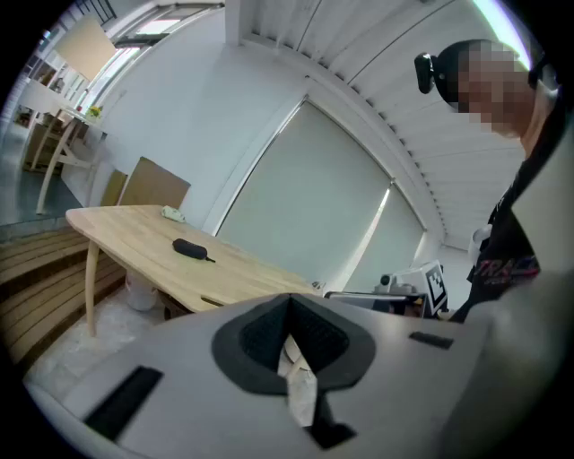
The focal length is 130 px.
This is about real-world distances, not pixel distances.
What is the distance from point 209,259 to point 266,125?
115.2 centimetres

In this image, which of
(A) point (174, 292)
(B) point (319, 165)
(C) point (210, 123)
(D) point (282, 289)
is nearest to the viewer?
(A) point (174, 292)

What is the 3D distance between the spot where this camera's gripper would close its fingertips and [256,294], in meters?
0.53

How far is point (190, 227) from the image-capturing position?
2.767 ft

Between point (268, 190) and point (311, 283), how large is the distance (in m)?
1.18

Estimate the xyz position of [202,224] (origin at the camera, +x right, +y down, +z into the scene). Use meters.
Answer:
(-0.698, -0.017, 1.010)

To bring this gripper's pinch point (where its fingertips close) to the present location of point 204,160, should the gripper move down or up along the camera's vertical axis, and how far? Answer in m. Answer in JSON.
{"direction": "up", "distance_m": 0.594}

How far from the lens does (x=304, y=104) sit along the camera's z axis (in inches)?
48.54

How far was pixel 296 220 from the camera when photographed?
1393 millimetres

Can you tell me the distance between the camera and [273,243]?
136.7cm

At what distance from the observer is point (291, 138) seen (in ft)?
4.13

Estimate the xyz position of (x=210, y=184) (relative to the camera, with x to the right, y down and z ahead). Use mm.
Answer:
(-620, -346, 985)

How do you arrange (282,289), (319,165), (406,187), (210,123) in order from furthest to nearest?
1. (406,187)
2. (319,165)
3. (210,123)
4. (282,289)

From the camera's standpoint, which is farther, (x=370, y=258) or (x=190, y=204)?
(x=370, y=258)

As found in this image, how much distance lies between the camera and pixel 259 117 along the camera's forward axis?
3.266 feet

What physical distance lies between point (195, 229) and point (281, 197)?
82.0 cm

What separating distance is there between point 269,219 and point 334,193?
79.4 centimetres

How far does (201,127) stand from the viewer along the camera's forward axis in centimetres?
88.4

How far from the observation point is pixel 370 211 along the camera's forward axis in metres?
1.63

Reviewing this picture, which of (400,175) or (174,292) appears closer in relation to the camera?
(174,292)

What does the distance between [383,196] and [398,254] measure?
110.0 centimetres

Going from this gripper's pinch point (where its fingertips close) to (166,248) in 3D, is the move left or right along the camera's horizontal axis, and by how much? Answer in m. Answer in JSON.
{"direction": "left", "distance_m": 0.510}

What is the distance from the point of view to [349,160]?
145.4 cm

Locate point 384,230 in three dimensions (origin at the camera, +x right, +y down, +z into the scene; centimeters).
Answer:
(144.8, 6.3, 174.8)

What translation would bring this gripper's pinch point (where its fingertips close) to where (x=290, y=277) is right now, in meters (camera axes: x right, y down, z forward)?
(0.020, 0.354, 0.928)

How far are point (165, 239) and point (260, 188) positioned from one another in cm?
92.5
